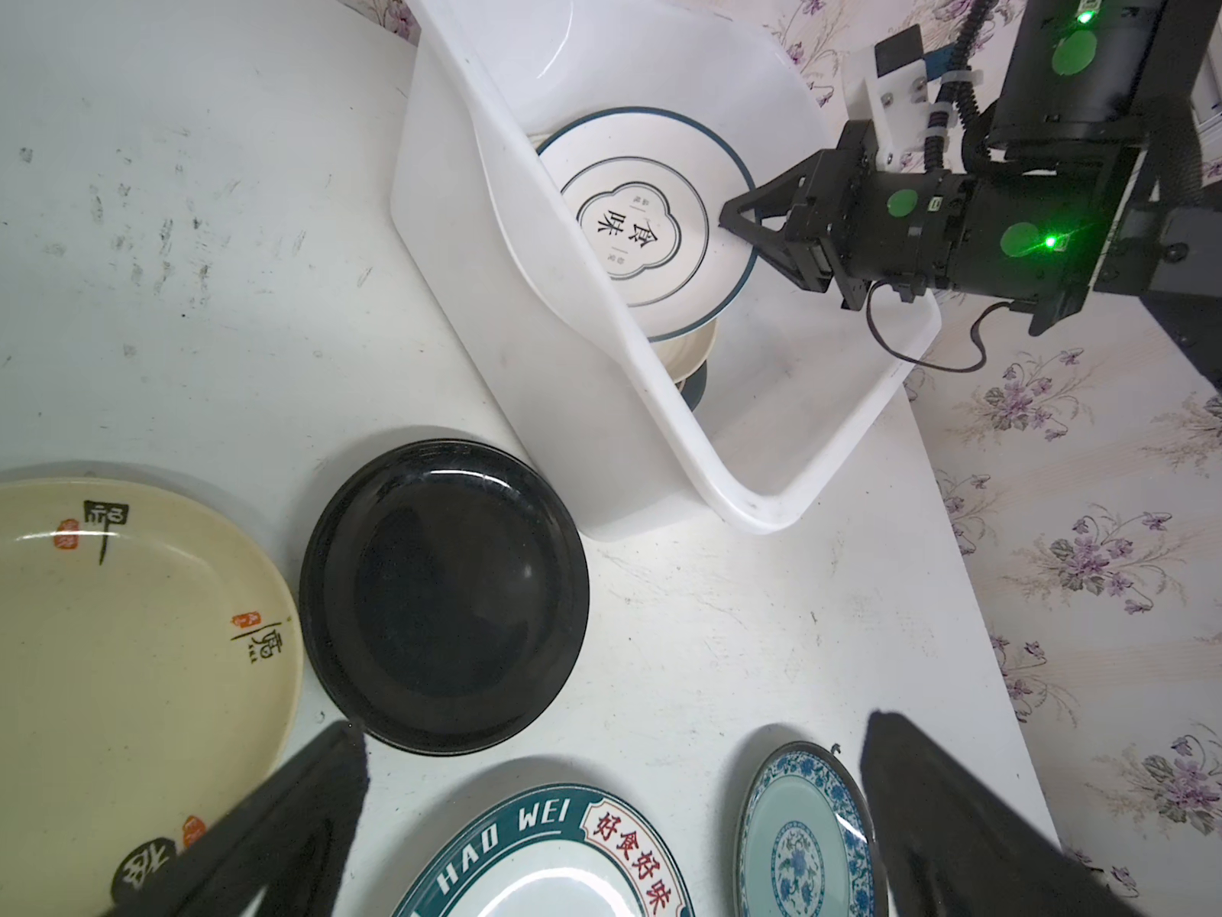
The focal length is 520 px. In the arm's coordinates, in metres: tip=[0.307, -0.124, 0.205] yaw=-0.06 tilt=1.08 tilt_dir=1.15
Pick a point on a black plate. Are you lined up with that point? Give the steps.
Black plate: pixel (443, 594)
Where the gripper would land if lowered vertically: (389, 756)
Error right in the picture ~ 0.017 m
Error up in the picture ~ 0.070 m
Picture right, in the arm's axes = (cos(yaw), sin(yaw)) = (cos(-0.06), sin(-0.06)) = (0.998, -0.060)
Picture up, in the arm's axes = (-sin(yaw), cos(yaw)) = (0.060, 0.998)
Move = error right * picture right + error up * picture up = 0.017 * (0.998, -0.060) + 0.070 * (0.060, 0.998) = (0.021, 0.069) m
New position = tip + move = (0.307, -0.124) + (0.021, 0.069) = (0.328, -0.055) m
Distance to move = sqrt(0.021**2 + 0.069**2) = 0.072 m
Lined up (within 0.02 m)? 0.072 >= 0.02, so no
